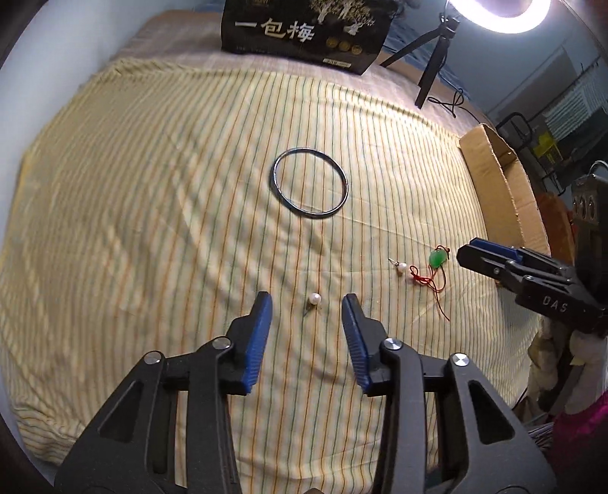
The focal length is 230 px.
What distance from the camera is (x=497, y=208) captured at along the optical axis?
0.798 feet

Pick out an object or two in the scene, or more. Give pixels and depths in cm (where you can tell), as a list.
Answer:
- small pearl earring [314, 299]: 16.3 cm
- dark metal bangle [310, 187]
- ring-light tripod [430, 64]
- pendant [437, 258]: 21.1 cm
- striped yellow cloth [152, 190]: 15.2 cm
- black printed bag [304, 29]

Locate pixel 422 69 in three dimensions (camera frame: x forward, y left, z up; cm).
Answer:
(49.1, -35.0, 50.4)

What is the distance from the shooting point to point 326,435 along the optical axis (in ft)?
0.438

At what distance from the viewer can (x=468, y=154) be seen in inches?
11.67

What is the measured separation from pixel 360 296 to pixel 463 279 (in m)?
0.143

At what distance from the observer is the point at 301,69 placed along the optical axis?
26.4 centimetres

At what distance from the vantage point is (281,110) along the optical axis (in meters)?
0.218

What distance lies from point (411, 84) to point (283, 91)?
31.7 centimetres

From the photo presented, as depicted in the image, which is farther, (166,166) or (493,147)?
(493,147)

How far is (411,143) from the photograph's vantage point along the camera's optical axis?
0.270 metres

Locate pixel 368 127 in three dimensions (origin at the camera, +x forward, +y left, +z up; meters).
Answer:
(0.252, -0.077, 0.135)

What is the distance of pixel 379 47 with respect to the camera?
0.255 m

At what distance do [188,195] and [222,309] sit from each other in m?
0.088

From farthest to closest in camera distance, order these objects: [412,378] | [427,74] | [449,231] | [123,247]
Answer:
[427,74] → [449,231] → [123,247] → [412,378]

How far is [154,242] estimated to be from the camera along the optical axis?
14.3 centimetres

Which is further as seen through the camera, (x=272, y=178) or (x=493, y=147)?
(x=493, y=147)

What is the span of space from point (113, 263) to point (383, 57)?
59.0cm
